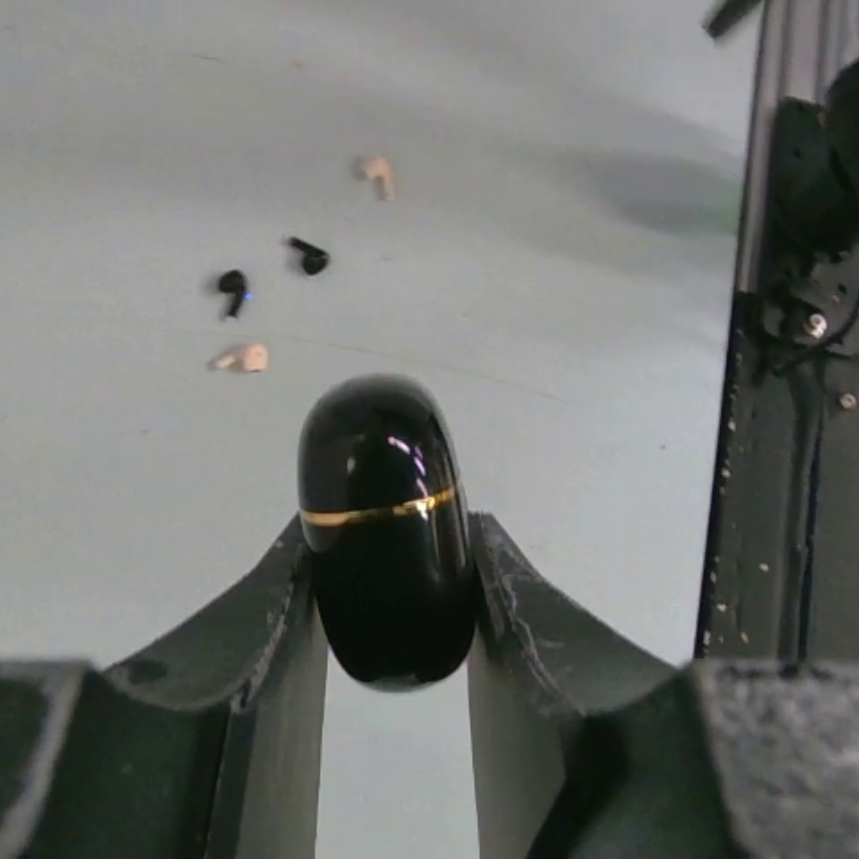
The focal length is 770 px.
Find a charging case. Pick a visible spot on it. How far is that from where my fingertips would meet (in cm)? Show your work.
Where the fingertips would meet: at (405, 529), depth ≈ 14.9 cm
Charging case: at (385, 469), depth ≈ 10.9 cm
Forward = object depth - fingertip depth = 10.9 - 14.9 = -4.0 cm
Right of the fingertips ≈ -0.2 cm
Down from the fingertips ≈ -1.3 cm
Total distance = sqrt(forward^2 + right^2 + down^2) = sqrt((-4.0)^2 + (-0.2)^2 + (-1.3)^2) = 4.2 cm
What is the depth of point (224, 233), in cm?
49.4
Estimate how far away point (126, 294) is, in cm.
47.4
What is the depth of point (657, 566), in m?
0.463
